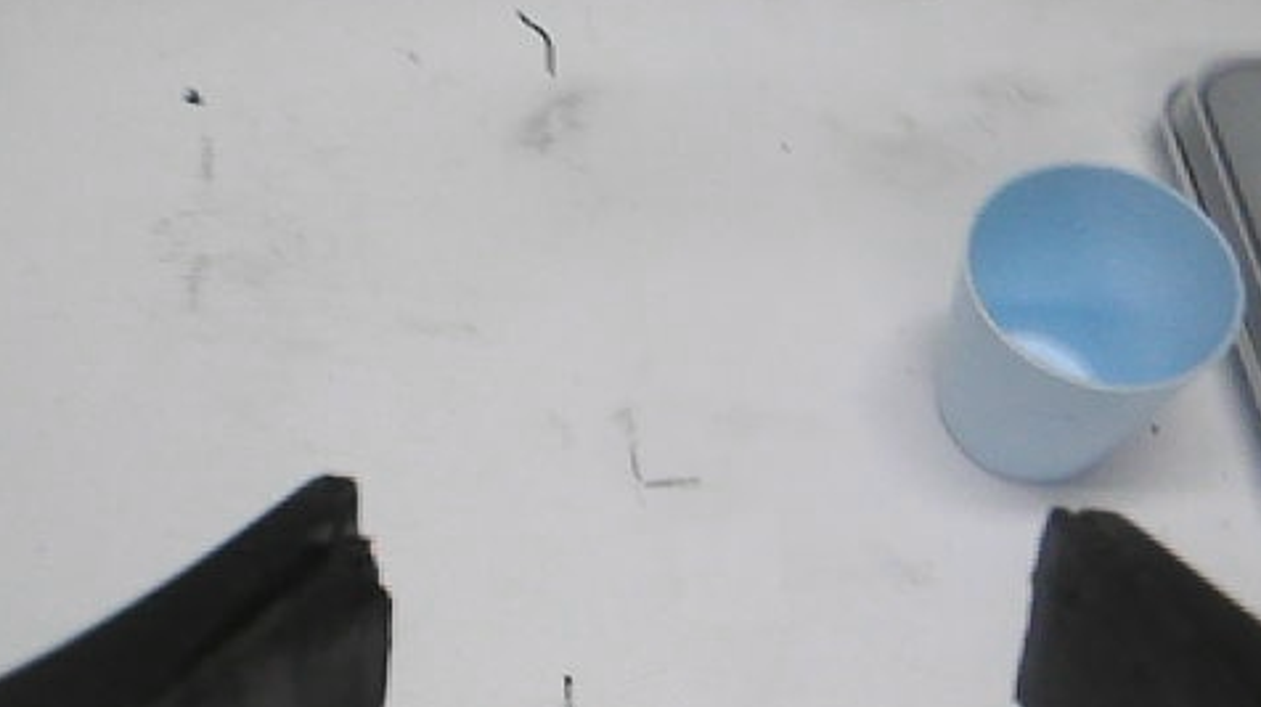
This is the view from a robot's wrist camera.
Side to side, the width of the blue cup near (1098,292) is about 3.8 inches.
The blue cup near (1098,292) has a depth from the camera of 16.1 inches.
